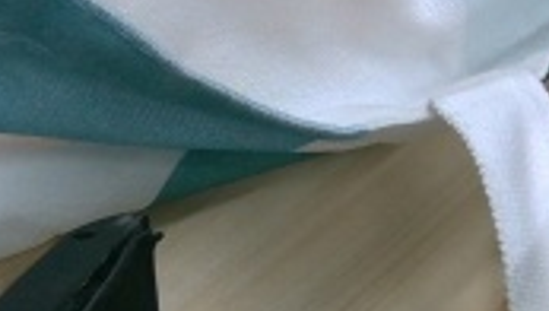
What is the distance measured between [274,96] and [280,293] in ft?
0.159

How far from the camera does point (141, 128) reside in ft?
0.469

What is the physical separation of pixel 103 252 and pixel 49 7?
0.050 m

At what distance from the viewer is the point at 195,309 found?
16.7 cm

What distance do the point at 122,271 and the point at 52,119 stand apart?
6.2cm

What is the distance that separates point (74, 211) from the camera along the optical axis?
16.2cm

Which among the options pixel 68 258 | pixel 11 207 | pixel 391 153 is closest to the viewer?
pixel 68 258

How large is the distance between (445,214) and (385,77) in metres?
0.042

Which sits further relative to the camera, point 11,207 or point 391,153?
point 391,153

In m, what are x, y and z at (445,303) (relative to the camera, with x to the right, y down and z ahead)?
(0.043, 0.037, 0.166)

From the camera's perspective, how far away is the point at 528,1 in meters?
0.165

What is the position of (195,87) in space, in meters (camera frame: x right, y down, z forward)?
(-0.014, -0.013, 0.132)

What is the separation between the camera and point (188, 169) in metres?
0.166

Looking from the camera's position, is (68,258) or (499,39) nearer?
(68,258)

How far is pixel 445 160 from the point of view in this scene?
185 mm

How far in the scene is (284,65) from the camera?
6.20 inches

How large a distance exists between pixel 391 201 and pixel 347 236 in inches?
0.61

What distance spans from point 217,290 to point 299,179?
0.120 feet

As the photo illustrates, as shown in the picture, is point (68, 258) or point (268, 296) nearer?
point (68, 258)

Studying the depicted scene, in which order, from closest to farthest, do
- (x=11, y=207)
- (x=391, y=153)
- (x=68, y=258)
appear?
(x=68, y=258), (x=11, y=207), (x=391, y=153)

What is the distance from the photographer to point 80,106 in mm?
140

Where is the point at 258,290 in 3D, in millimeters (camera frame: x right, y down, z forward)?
(-4, 33, 169)

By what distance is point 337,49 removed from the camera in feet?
0.515
